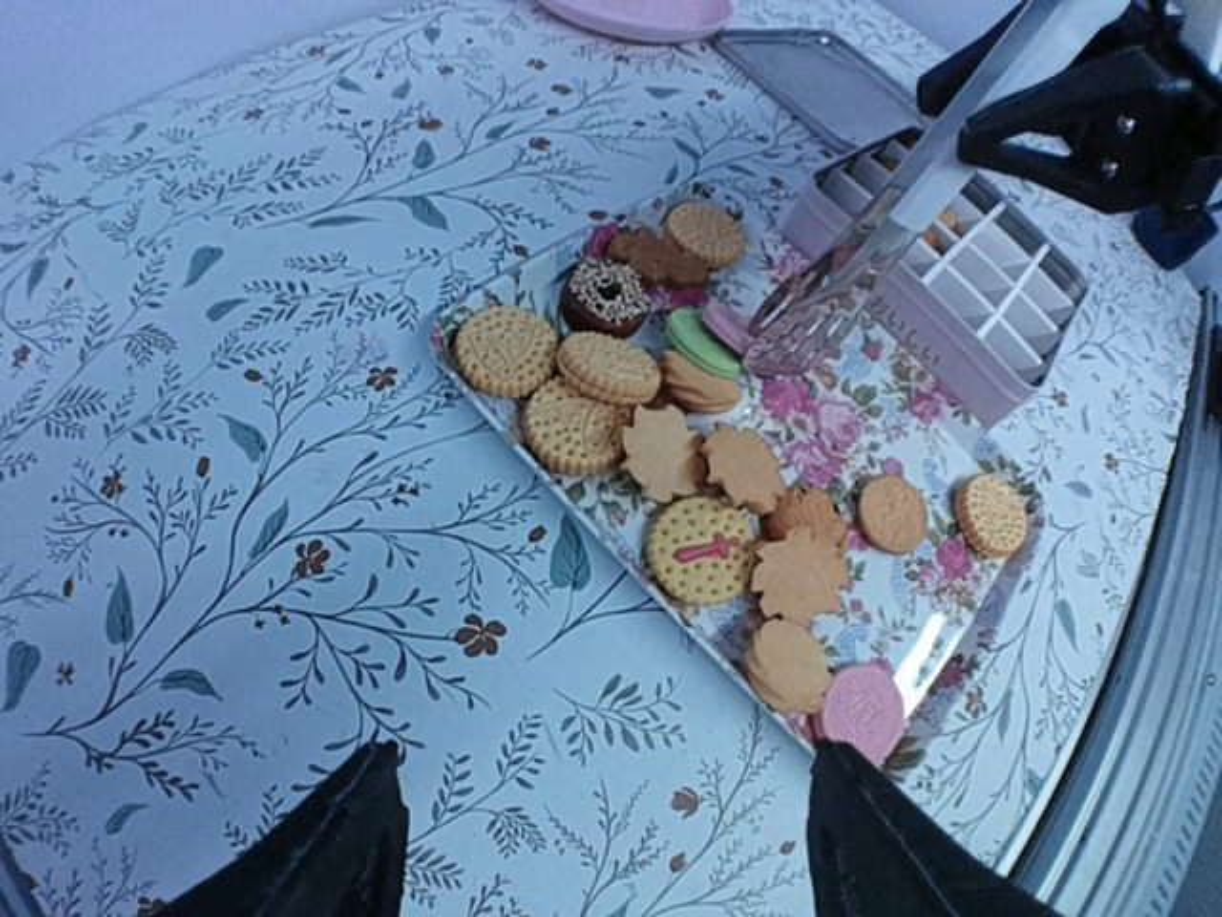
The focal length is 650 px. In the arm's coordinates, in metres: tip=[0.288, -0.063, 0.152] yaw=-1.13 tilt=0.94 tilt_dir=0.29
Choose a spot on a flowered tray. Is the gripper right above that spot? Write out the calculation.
Flowered tray: at (867, 415)
Going straight down, the gripper lands at: (530, 769)
Gap right in the image ≈ 0.173 m
Gap up in the image ≈ 0.172 m
Image right, in the arm's axes = (cos(yaw), sin(yaw)) = (cos(-1.13), sin(-1.13)) = (0.427, -0.904)
Image up, in the arm's axes = (-sin(yaw), cos(yaw)) = (0.904, 0.427)
Move = gap right · image right + gap up · image up = 0.173 · (0.427, -0.904) + 0.172 · (0.904, 0.427) = (0.229, -0.083) m
Goal = tip + move = (0.288, -0.063) + (0.229, -0.083) = (0.517, -0.146) m
Distance to move = √(0.229² + (-0.083)²) = 0.244 m
Lined up (within 0.02 m)? 0.244 ≥ 0.02, so no
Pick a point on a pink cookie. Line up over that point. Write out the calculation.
Pink cookie: at (863, 705)
Going straight down, the gripper lands at: (530, 769)
Gap right in the image ≈ 0.140 m
Gap up in the image ≈ 0.021 m
Image right, in the arm's axes = (cos(yaw), sin(yaw)) = (cos(-1.13), sin(-1.13)) = (0.427, -0.904)
Image up, in the arm's axes = (-sin(yaw), cos(yaw)) = (0.904, 0.427)
Move = gap right · image right + gap up · image up = 0.140 · (0.427, -0.904) + 0.021 · (0.904, 0.427) = (0.079, -0.118) m
Goal = tip + move = (0.288, -0.063) + (0.079, -0.118) = (0.367, -0.181) m
Distance to move = √(0.079² + (-0.118)²) = 0.142 m
Lined up before the move (within 0.02 m)? 0.142 ≥ 0.02, so no
